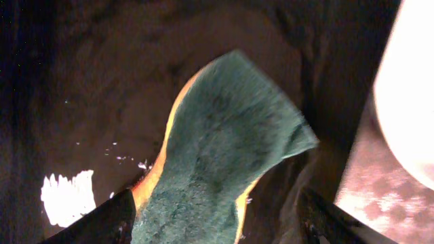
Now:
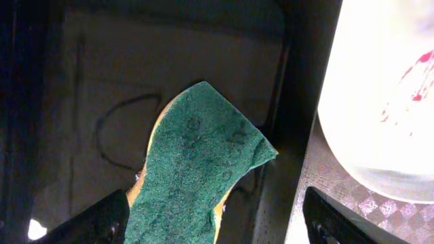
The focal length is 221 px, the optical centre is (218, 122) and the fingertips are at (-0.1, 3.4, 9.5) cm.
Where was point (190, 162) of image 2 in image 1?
[215, 148]
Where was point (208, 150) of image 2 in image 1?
[236, 135]
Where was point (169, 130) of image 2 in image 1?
[192, 109]
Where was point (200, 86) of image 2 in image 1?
[231, 55]
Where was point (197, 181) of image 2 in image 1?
[222, 170]
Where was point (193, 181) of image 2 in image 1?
[218, 170]
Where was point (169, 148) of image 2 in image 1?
[192, 130]
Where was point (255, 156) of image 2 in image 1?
[290, 144]
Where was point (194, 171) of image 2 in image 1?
[220, 157]
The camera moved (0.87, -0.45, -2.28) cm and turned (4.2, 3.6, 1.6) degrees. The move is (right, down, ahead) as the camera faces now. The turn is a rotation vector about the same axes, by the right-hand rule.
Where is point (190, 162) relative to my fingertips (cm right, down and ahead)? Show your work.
In image 1: (215, 148)
Lens distortion: small
Corrected for the turn = (215, 148) rotated by (-4.2, -3.6, -1.6) degrees = (202, 165)
Parallax in x = 202 - 190 = 12 px
Pixels from centre = 202 - 218 = -16 px
Depth = (focal length * move right - pixels from centre * move ahead) / parallax = (221 * 0.87 - (-16) * (-2.28)) / 12 = (192.27 - 36.48) / 12 = 155.79 / 12 = 13.0 cm
Right of the camera = (x - centre x) * depth / focal length = (190 - 218) * 13.0 / 221 = -1.6 cm
Down from the camera = (y - centre y) * depth / focal length = (162 - 122) * 13.0 / 221 = 2.4 cm
From the fingertips = (right, down, depth) - fingertips = (-1.6, 2.4, 13.0) - (-0.1, 3.4, 9.5) = (-1.5, -1.0, 3.5) cm
Is that point where the fingertips would close? no
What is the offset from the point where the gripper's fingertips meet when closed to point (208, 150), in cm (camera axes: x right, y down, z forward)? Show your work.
In image 1: (236, 135)
Lens distortion: small
Corrected for the turn = (236, 135) rotated by (-4.2, -3.6, -1.6) degrees = (223, 151)
Parallax in x = 223 - 208 = 15 px
Pixels from centre = 223 - 218 = 5 px
Depth = (focal length * move right - pixels from centre * move ahead) / parallax = (221 * 0.87 - 5 * (-2.28)) / 15 = (192.27 - (-11.4)) / 15 = 203.67 / 15 = 13.6 cm
Right of the camera = (x - centre x) * depth / focal length = (208 - 218) * 13.6 / 221 = -0.6 cm
Down from the camera = (y - centre y) * depth / focal length = (150 - 122) * 13.6 / 221 = 1.7 cm
From the fingertips = (right, down, depth) - fingertips = (-0.6, 1.7, 13.6) - (-0.1, 3.4, 9.5) = (-0.5, -1.7, 4.1) cm
Is that point where the fingertips would close? no
